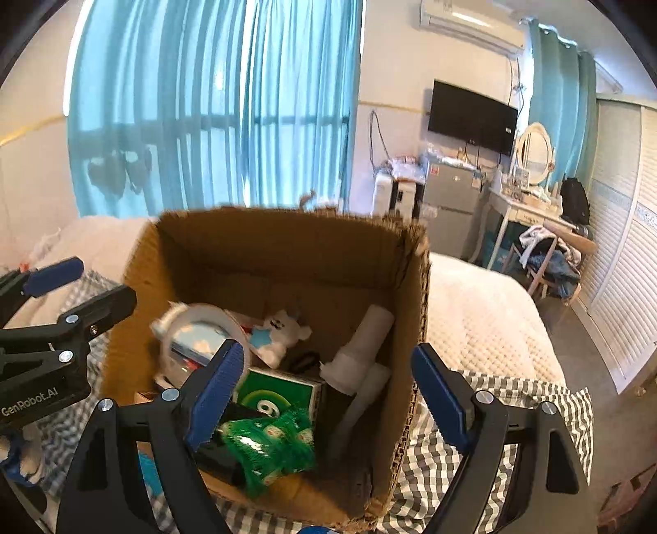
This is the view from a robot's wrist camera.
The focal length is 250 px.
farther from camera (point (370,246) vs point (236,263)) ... Point (236,263).
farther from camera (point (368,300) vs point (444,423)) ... Point (368,300).
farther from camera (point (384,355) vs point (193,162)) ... Point (193,162).
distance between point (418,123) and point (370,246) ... 1869 mm.
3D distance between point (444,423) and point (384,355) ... 188 mm.
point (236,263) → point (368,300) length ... 162 mm.
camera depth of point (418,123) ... 1558 mm.
